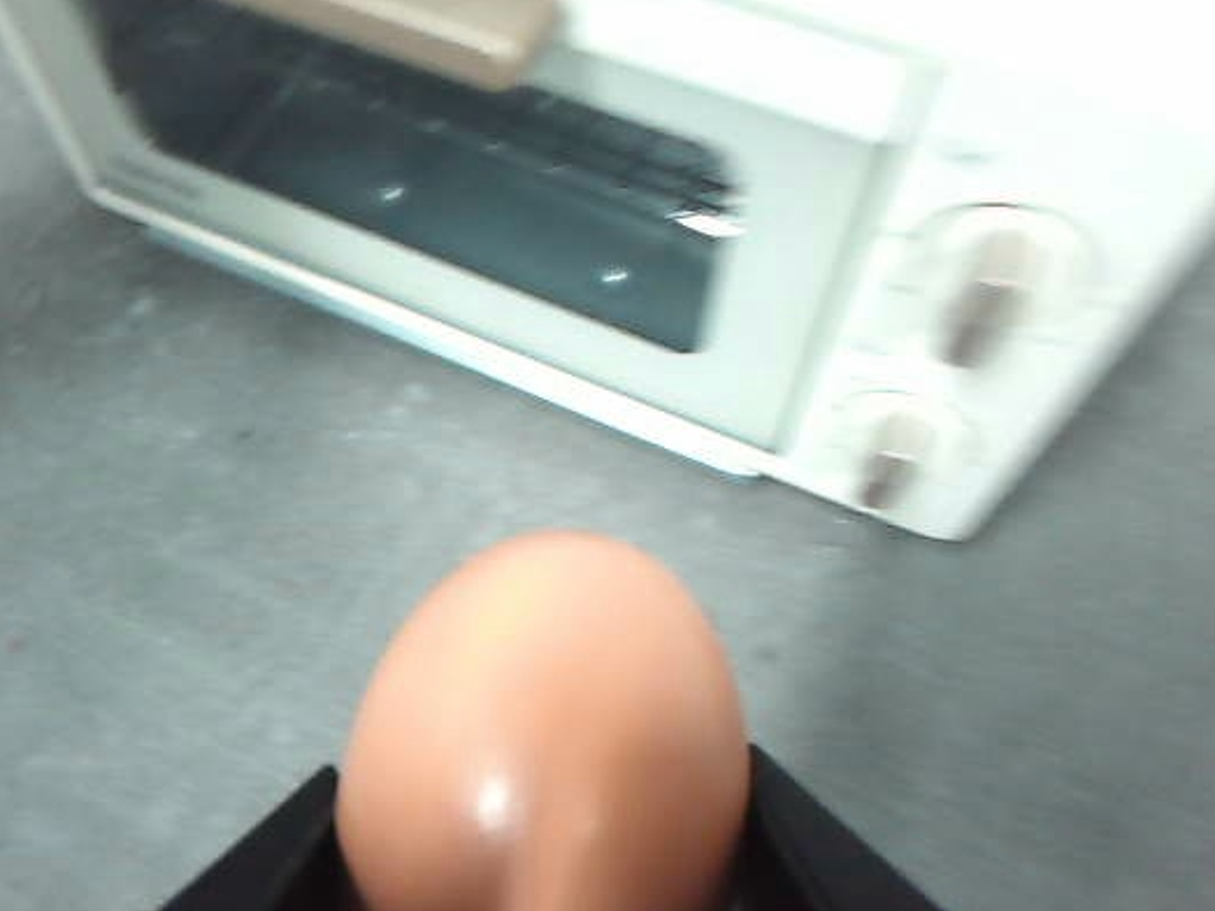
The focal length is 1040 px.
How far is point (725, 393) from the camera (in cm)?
34.6
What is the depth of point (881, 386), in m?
0.300
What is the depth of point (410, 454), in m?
0.406
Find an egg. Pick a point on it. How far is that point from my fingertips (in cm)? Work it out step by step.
Where the fingertips would meet: at (542, 789), depth ≈ 12.3 cm
Egg: at (544, 775), depth ≈ 9.4 cm
Forward = object depth − fingertip depth = 9.4 − 12.3 = -2.9 cm
Right of the fingertips ≈ 0.0 cm
Down from the fingertips ≈ -0.8 cm
Distance = √(forward² + right² + down²) = √((-2.9)² + 0.0² + (-0.8)²) = 3.0 cm
